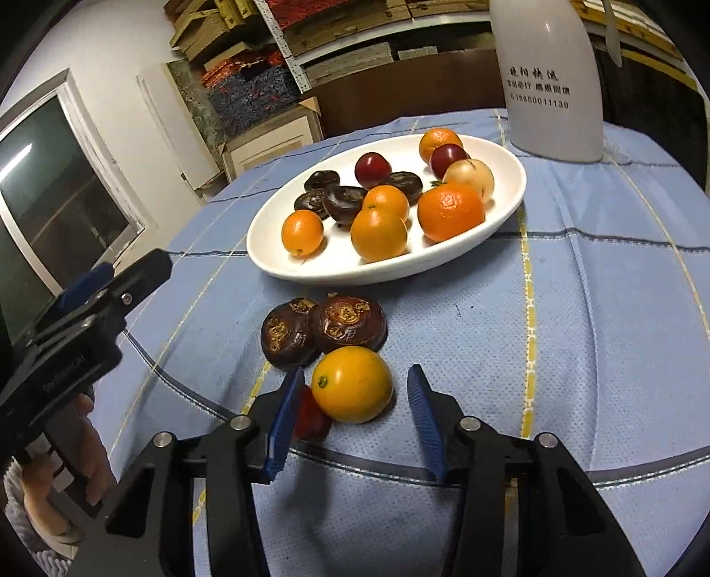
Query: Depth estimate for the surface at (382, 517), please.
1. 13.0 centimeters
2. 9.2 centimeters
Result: 2
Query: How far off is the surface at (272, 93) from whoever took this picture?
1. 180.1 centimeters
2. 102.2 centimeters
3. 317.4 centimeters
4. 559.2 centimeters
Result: 2
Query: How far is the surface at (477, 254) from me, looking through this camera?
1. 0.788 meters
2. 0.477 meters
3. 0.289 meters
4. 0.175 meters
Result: 4
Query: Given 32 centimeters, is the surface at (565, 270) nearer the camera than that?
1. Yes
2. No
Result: 1
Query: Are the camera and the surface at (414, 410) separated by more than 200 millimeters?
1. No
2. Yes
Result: 1
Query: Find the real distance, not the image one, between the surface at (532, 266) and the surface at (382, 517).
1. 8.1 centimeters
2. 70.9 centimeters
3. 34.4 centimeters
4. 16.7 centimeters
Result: 4
